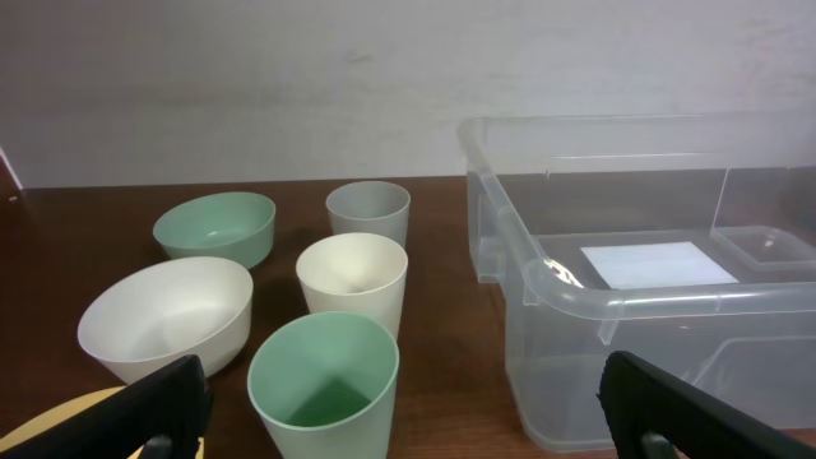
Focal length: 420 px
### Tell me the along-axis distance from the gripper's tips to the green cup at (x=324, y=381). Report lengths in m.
~0.124 meters

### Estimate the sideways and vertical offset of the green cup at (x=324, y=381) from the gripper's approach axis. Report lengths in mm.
left: 54 millimeters, then down: 132 millimeters

